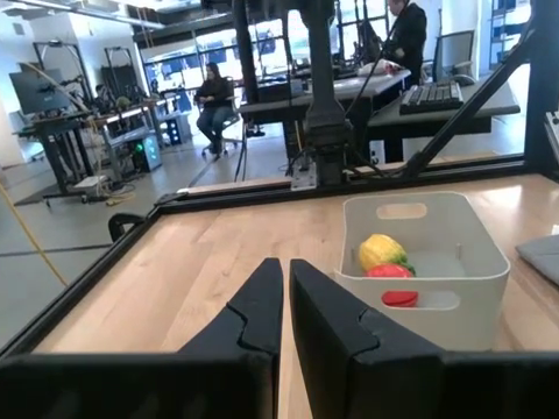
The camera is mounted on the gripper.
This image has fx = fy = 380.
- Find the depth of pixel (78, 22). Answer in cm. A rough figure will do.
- Somewhere near 447 cm.
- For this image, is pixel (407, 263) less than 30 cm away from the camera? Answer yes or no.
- No.
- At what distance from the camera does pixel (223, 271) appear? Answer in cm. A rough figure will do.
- Approximately 52 cm.
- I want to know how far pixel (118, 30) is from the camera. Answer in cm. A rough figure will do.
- Its depth is about 472 cm.
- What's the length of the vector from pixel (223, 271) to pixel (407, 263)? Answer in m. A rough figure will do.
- Close to 0.24 m.
